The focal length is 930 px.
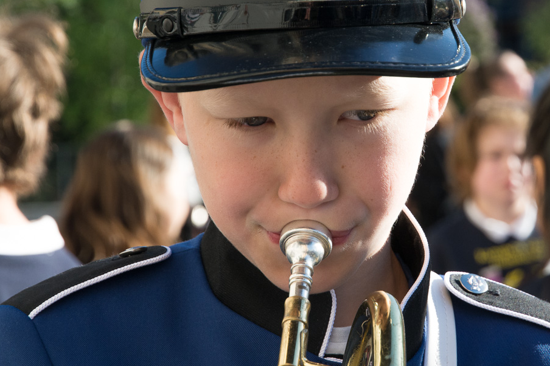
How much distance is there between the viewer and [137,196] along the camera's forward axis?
3.94m

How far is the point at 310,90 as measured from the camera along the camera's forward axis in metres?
1.30

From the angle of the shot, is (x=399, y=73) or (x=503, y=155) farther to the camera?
(x=503, y=155)

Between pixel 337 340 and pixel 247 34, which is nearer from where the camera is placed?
pixel 247 34

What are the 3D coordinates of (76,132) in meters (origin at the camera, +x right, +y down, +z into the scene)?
(-5.32, -1.37, 25.30)

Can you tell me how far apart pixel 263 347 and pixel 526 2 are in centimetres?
3694

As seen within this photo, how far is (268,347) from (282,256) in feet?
0.78

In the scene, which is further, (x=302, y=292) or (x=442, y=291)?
(x=442, y=291)

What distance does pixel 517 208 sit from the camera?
507 cm

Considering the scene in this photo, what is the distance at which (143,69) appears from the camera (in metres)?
1.44

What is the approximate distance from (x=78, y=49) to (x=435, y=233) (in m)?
20.8

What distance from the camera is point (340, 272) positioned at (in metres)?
1.43

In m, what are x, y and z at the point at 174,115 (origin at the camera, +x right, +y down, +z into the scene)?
(-0.16, -0.11, 1.54)

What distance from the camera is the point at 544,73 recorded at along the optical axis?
7419 mm

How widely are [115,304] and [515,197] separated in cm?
378

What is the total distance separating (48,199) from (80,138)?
3520 mm

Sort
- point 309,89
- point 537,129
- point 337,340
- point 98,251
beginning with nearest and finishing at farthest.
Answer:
point 309,89
point 337,340
point 537,129
point 98,251

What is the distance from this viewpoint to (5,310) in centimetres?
157

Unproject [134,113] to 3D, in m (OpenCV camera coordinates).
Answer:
(-3.66, -1.80, 24.40)

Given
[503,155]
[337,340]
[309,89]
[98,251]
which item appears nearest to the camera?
[309,89]

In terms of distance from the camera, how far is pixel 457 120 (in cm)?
611

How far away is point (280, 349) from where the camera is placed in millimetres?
1337

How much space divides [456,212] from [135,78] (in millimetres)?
19649
